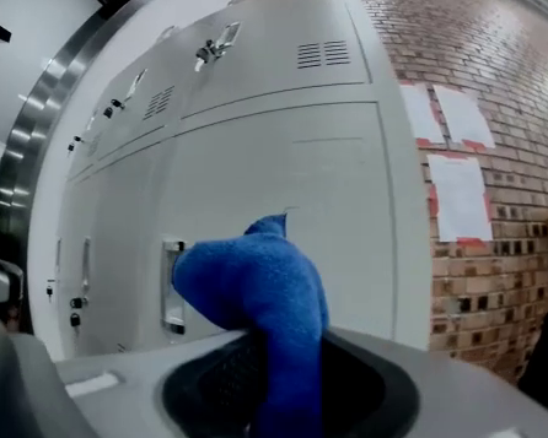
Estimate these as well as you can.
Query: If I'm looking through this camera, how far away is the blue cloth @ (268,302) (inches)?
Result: 3.5in
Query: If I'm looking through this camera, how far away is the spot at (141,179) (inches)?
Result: 10.1in
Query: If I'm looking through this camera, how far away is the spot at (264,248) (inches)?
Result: 3.9in
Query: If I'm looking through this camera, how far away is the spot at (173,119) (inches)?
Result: 10.2in
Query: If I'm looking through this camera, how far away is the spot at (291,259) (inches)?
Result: 3.8in
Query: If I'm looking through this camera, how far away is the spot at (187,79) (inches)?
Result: 11.1in
